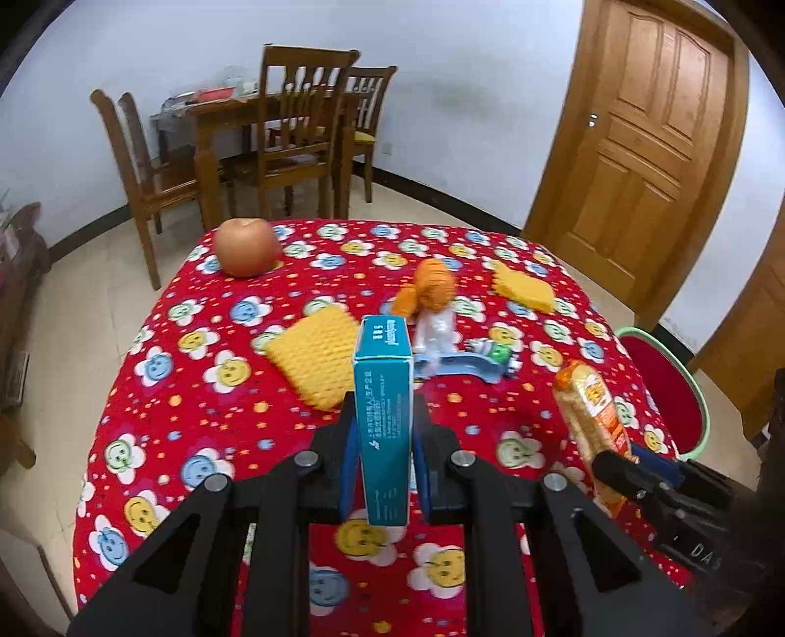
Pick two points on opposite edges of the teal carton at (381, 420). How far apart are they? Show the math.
Actual size: about 1.7 cm
Endpoints: (357, 420), (411, 420)
Apparent size = 411 - 357 = 54 px
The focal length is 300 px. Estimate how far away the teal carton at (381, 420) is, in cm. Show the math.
Distance = focal length * actual size / apparent size = 300 * 1.7 / 54 = 9.4 cm
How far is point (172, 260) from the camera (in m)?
1.22
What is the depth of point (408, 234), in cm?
40.8
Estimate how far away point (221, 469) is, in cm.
15.9
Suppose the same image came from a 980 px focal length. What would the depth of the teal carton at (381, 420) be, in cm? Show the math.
Distance = focal length * actual size / apparent size = 980 * 1.7 / 54 = 30.9 cm
